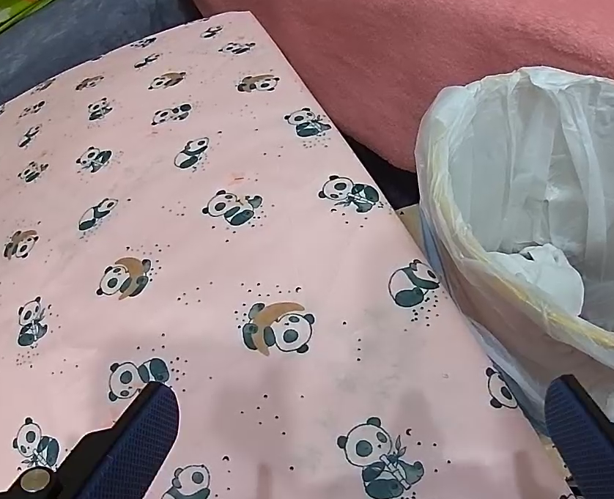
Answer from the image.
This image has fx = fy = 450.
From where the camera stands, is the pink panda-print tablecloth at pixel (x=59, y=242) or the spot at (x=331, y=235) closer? spot at (x=331, y=235)
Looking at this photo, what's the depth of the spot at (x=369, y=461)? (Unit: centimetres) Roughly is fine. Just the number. 16
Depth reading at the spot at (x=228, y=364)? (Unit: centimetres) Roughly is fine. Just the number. 20
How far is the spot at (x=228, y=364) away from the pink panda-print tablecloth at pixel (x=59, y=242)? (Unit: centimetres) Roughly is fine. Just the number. 16
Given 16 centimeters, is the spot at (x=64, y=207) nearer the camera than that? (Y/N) N.
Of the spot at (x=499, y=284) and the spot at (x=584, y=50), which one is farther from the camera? spot at (x=584, y=50)
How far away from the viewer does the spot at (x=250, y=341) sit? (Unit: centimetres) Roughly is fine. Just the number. 21
